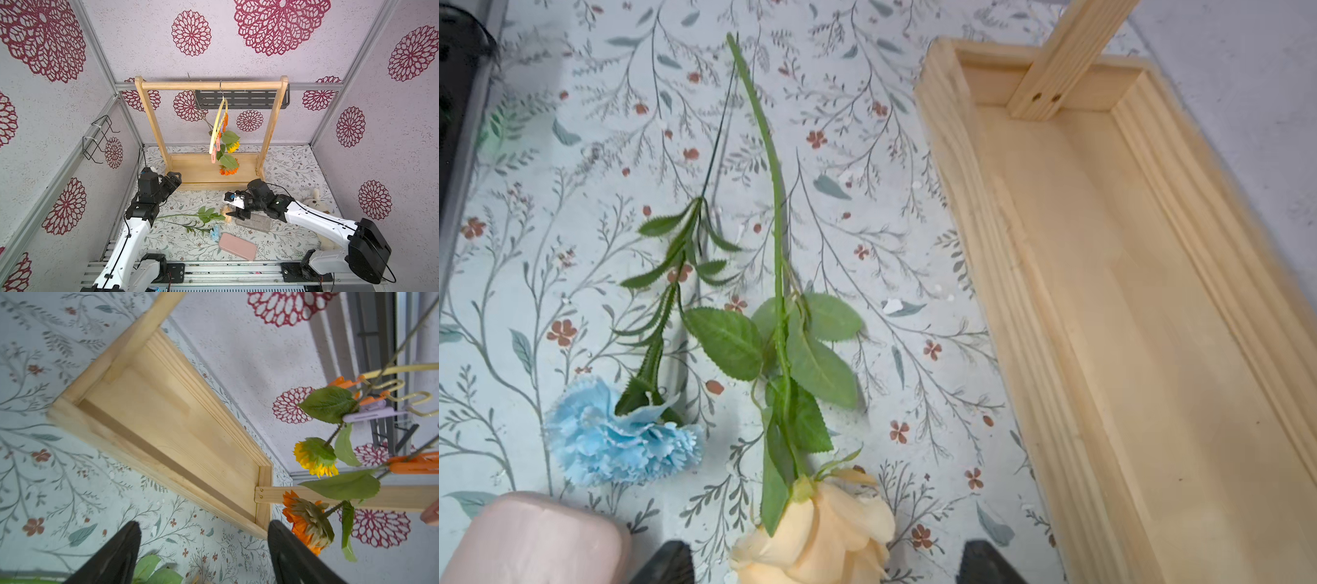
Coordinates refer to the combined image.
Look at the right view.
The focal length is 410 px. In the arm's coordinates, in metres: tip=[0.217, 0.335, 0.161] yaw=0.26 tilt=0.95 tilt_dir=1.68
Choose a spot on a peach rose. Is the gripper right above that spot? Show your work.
Peach rose: pixel (816, 564)
Going straight down, the gripper lands at: (784, 560)
Offset right in the image ≈ 0.013 m
Offset up in the image ≈ -0.001 m
Image right, in the arm's axes = (cos(yaw), sin(yaw)) = (cos(0.26), sin(0.26)) = (0.966, 0.257)
Image up, in the arm's axes = (-sin(yaw), cos(yaw)) = (-0.257, 0.966)
Move = offset right · image right + offset up · image up = 0.013 · (0.966, 0.257) + (-0.001) · (-0.257, 0.966) = (0.013, 0.002) m
Target = tip + move = (0.217, 0.335) + (0.013, 0.002) = (0.230, 0.337) m
Length of the move = √(0.013² + 0.002²) = 0.013 m
Lined up (within 0.02 m)? 0.013 < 0.02, so yes
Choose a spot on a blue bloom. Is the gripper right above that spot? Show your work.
Blue bloom: pixel (618, 439)
Going straight down, the gripper lands at: (784, 560)
Offset right in the image ≈ -0.077 m
Offset up in the image ≈ 0.044 m
Image right, in the arm's axes = (cos(yaw), sin(yaw)) = (cos(0.26), sin(0.26)) = (0.966, 0.257)
Image up, in the arm's axes = (-sin(yaw), cos(yaw)) = (-0.257, 0.966)
Move = offset right · image right + offset up · image up = -0.077 · (0.966, 0.257) + 0.044 · (-0.257, 0.966) = (-0.086, 0.023) m
Target = tip + move = (0.217, 0.335) + (-0.086, 0.023) = (0.131, 0.358) m
Length of the move = √((-0.086)² + 0.023²) = 0.089 m
Lined up (within 0.02 m)? 0.089 ≥ 0.02, so no
